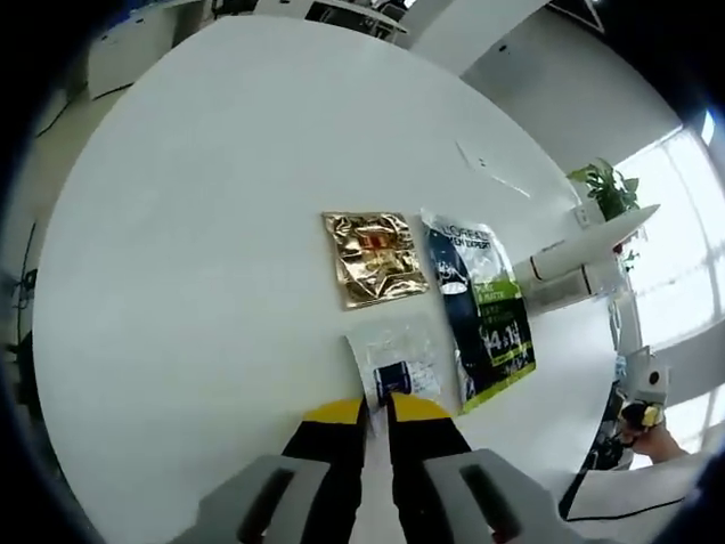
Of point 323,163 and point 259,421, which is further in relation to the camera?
point 323,163

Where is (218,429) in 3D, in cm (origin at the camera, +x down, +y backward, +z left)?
(7.4, -8.2, 7.1)

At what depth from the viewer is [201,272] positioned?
0.107m

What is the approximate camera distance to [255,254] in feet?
0.404

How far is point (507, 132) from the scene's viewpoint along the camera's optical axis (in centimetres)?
54.4

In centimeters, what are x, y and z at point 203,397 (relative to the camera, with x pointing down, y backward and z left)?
(5.8, -8.5, 7.8)

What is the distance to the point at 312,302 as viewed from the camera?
127 mm

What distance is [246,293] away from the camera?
114 mm

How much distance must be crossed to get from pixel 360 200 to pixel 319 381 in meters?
0.123

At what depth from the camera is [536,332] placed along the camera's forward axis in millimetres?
217

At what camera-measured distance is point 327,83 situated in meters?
0.221

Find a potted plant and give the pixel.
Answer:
(608, 185)

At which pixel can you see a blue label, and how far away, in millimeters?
(393,379), 129 millimeters

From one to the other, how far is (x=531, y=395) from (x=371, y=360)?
19.4cm

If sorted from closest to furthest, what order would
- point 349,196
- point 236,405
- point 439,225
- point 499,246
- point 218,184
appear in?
point 236,405 → point 218,184 → point 349,196 → point 439,225 → point 499,246

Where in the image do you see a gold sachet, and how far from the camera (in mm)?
(374,258), 154 mm

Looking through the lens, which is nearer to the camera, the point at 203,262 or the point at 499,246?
the point at 203,262

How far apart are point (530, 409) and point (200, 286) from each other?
0.978 feet

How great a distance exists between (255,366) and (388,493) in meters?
0.109

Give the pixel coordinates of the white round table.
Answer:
(203, 227)

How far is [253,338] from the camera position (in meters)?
0.108
